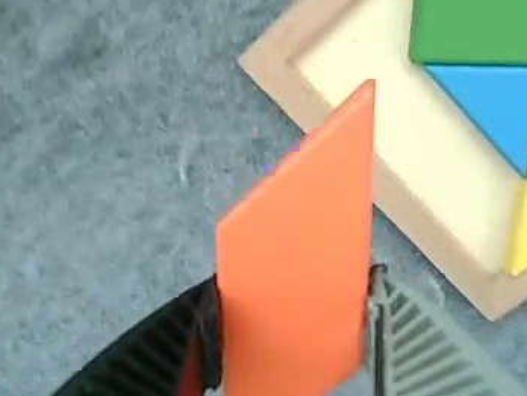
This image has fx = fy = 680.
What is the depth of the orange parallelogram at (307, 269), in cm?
12.8
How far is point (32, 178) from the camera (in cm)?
22.0
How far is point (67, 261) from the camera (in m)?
0.231
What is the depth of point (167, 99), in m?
0.209
